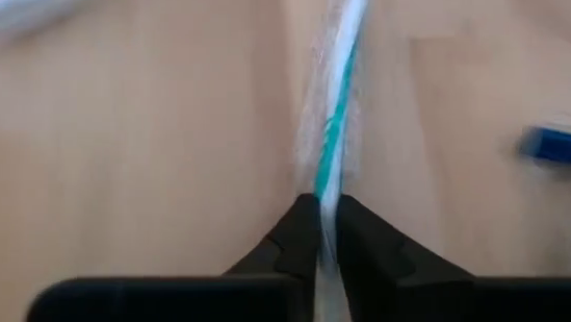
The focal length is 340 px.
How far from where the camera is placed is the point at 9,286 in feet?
0.34

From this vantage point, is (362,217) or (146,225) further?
(146,225)

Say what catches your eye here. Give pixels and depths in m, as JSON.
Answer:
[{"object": "table", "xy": [148, 150], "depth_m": 0.115}]

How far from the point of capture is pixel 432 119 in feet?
0.39

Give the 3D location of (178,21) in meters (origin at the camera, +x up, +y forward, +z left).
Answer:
(0.053, 0.128, 0.041)

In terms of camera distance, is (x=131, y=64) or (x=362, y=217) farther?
(x=131, y=64)

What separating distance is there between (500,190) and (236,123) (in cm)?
9.4

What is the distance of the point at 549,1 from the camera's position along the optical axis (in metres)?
0.13

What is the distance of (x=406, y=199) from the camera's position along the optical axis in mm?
111

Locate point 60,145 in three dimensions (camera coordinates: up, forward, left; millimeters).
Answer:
(5, 116, 76)

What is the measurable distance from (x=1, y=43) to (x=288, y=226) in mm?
128

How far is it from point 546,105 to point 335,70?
0.08 m

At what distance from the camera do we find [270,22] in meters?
0.13

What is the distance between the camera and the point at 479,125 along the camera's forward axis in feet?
0.39

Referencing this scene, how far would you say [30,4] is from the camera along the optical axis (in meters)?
0.13

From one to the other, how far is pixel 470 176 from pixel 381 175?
3.1 centimetres

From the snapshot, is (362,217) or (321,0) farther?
(321,0)

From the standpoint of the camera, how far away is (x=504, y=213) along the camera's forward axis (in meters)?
0.11
